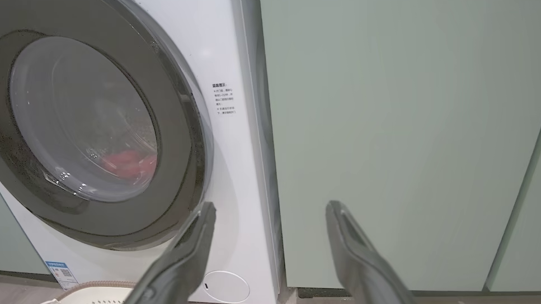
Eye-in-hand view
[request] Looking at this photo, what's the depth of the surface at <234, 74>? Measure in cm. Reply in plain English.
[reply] The surface at <234, 74> has a depth from the camera of 44.7cm.
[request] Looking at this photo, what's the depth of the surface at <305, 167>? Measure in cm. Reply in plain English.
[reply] The surface at <305, 167> has a depth from the camera of 50.5cm.
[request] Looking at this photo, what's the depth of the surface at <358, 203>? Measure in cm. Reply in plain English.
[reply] The surface at <358, 203> has a depth from the camera of 52.0cm.
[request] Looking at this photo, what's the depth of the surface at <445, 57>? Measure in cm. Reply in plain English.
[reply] The surface at <445, 57> has a depth from the camera of 41.6cm.
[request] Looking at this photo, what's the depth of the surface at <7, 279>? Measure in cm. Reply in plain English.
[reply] The surface at <7, 279> has a depth from the camera of 87.9cm.
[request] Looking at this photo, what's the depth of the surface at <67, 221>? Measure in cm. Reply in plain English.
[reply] The surface at <67, 221> has a depth from the camera of 57.6cm.
